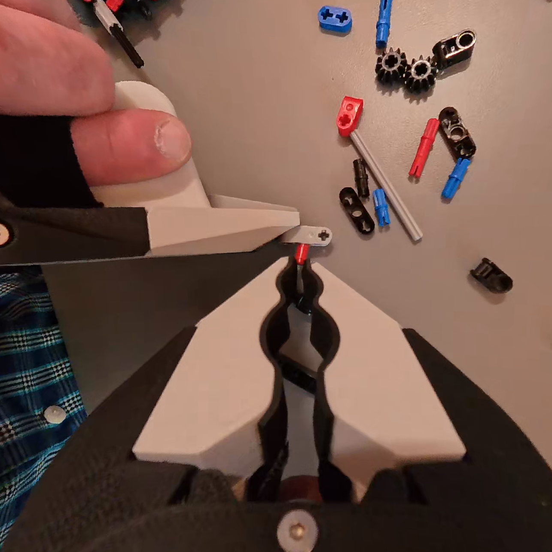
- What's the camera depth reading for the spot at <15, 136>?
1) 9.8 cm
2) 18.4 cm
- 1
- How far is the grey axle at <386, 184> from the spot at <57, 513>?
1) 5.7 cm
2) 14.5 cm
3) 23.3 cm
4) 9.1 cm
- 2
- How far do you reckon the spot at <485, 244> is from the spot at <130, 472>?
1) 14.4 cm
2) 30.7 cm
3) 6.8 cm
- 1
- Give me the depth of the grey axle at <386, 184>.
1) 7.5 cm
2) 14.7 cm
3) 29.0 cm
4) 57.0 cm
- 2
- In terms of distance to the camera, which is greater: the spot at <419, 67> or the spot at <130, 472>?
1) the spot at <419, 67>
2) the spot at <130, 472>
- 1
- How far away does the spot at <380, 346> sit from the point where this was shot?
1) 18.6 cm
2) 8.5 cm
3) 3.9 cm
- 2
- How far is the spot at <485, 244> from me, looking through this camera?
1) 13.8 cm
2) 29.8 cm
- 1
